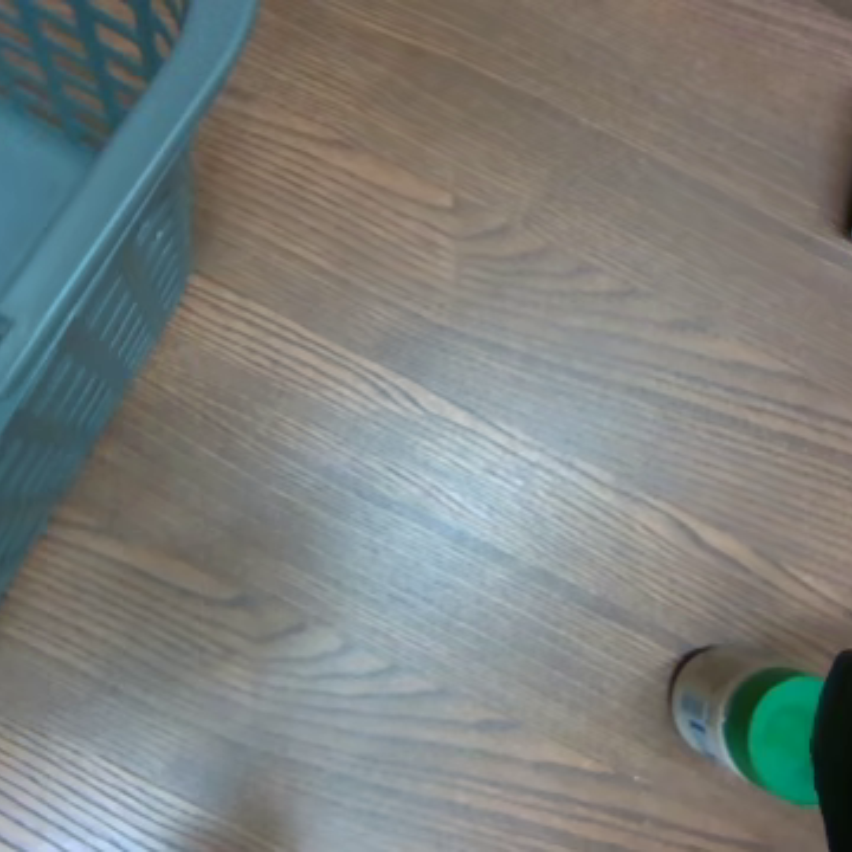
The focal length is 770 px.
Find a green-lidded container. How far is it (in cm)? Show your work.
Location: (741, 696)
Edge pixels: (733, 769), (780, 661)
Size in pixels = sqrt((780 - 733)**2 + (769 - 661)**2) = 118 px
Actual size ~ 6.3 cm
Depth = focal length * actual size / size in pixels = 770 * 6.3 / 118 = 41.1 cm
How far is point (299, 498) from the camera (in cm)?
47.0
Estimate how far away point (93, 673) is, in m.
0.450
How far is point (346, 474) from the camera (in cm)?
47.4
